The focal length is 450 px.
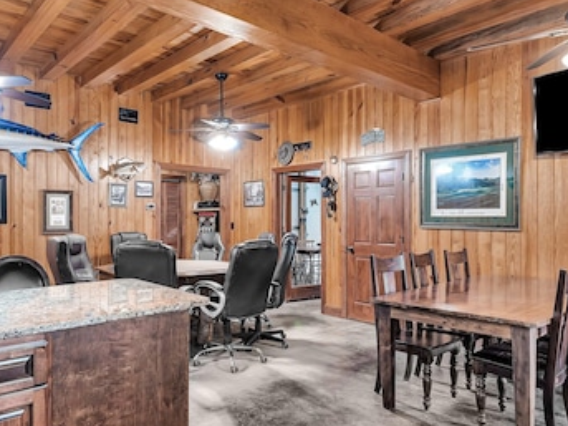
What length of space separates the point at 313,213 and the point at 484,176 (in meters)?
4.25

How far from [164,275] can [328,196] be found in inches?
112

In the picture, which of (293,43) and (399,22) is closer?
(293,43)

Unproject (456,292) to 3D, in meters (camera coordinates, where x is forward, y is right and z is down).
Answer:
(3.24, 1.18, 0.55)

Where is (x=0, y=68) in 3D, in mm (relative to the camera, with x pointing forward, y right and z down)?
(4708, -3071, -1558)

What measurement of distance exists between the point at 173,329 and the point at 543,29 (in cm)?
372

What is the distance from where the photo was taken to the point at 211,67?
196 inches

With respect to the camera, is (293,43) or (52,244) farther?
(52,244)

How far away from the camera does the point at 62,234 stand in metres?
5.17

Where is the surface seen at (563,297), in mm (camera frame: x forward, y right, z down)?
(2430, 1420, 433)

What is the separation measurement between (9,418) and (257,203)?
534cm

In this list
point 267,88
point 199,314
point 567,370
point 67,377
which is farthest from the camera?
point 267,88

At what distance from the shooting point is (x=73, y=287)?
2229 millimetres

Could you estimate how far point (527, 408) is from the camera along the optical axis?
2.37m

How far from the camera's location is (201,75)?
517cm

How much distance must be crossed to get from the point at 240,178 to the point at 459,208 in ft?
11.1

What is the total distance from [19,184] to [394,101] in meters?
4.30

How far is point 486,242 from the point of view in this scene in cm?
446

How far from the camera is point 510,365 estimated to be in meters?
2.58

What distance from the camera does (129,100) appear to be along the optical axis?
5853 millimetres

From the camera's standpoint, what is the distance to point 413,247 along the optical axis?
197 inches

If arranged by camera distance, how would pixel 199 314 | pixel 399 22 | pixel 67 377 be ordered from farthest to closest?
pixel 199 314 > pixel 399 22 > pixel 67 377

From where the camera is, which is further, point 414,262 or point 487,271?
point 487,271
